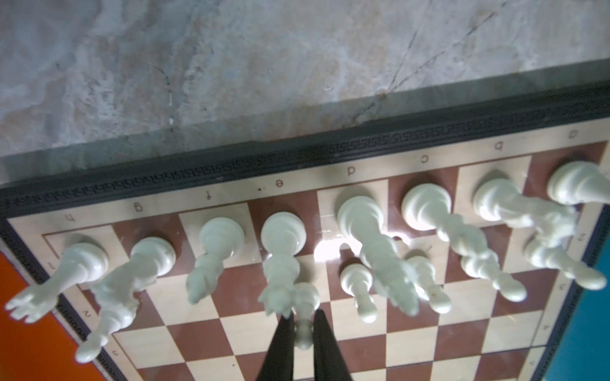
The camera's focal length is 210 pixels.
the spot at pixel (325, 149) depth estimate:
8.7 centimeters
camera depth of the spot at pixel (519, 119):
8.6 centimeters
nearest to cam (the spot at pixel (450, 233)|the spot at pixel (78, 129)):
the spot at pixel (450, 233)
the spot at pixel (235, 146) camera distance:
9.4 centimeters
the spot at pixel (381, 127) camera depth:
8.6 centimeters
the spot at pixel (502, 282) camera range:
9.3 centimeters
